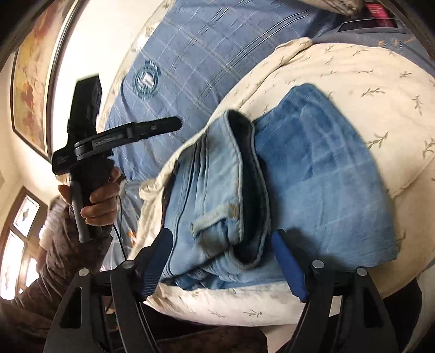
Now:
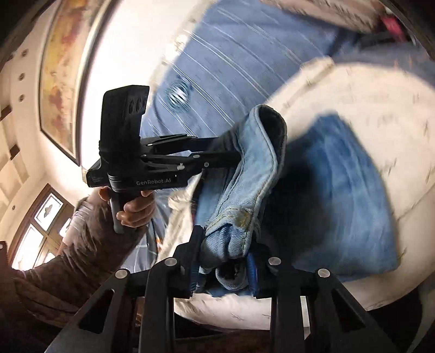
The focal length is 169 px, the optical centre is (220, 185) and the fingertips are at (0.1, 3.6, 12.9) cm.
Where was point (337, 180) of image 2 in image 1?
[318, 154]
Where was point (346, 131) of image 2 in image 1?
[327, 103]
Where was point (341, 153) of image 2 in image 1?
[322, 125]
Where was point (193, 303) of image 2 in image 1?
[171, 300]
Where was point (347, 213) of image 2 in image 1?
[332, 193]
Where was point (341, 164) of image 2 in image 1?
[322, 137]
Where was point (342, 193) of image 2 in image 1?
[325, 170]
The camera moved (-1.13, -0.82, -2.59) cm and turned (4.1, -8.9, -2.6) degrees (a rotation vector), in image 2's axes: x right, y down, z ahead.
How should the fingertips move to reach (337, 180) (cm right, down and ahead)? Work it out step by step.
In image 1: (318, 154)
Lens distortion: too large to triangulate
Estimated depth ≈ 13.2 cm
Right of the camera ≈ 11.2 cm
Down from the camera ≈ -0.6 cm
From the fingertips = (right, down, depth) − fingertips = (11.2, -0.6, 13.2) − (0.1, 3.6, 12.9) = (11.1, -4.2, 0.3) cm
Between the fingers? no
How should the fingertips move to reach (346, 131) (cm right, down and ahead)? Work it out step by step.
In image 1: (327, 103)
Lens distortion: too large to triangulate
Estimated depth ≈ 13.7 cm
Right of the camera ≈ 13.7 cm
Down from the camera ≈ -5.9 cm
From the fingertips = (right, down, depth) − fingertips = (13.7, -5.9, 13.7) − (0.1, 3.6, 12.9) = (13.6, -9.5, 0.8) cm
Between the fingers? no
